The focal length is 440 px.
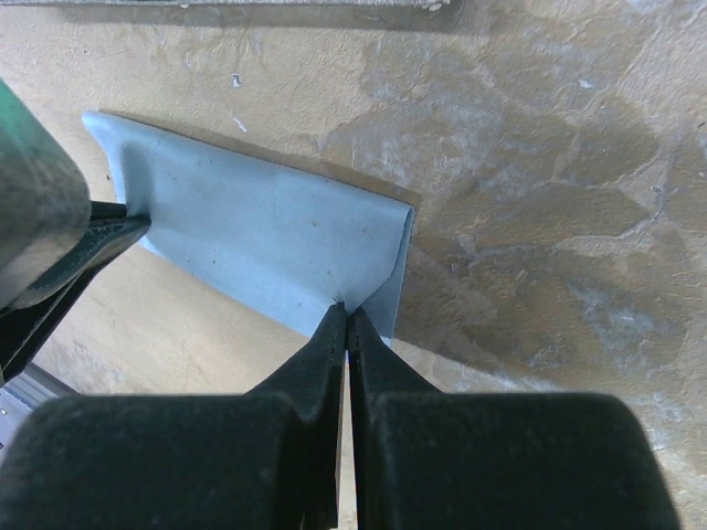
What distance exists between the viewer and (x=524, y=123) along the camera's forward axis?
96 millimetres

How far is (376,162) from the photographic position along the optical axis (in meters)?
0.119

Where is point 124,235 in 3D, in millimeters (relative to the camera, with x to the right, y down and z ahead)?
(-91, -14, 166)

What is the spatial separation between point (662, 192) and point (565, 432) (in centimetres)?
7.6

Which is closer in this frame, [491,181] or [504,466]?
[504,466]

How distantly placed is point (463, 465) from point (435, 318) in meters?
0.103

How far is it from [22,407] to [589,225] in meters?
0.613

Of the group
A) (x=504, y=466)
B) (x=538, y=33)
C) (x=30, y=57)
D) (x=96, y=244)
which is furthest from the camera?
(x=30, y=57)

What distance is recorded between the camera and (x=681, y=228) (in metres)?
0.090

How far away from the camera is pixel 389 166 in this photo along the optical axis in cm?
11.8

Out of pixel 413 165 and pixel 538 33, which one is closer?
pixel 538 33

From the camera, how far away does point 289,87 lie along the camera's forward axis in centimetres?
12.1

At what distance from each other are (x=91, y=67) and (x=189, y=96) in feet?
0.167

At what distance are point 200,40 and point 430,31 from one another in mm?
73

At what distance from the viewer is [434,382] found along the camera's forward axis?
0.490ft

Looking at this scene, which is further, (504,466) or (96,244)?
(96,244)

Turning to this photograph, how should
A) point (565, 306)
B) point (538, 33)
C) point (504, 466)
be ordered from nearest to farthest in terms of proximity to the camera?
point (504, 466), point (538, 33), point (565, 306)

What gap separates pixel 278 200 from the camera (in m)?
0.147

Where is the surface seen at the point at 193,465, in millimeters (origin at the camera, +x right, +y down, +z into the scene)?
(-13, 15, 34)

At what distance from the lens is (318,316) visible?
16.5 centimetres

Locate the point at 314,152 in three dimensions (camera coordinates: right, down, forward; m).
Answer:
(-0.014, -0.035, 0.128)

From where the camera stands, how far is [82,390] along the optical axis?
1.213 feet

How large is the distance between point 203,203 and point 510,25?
0.126 m
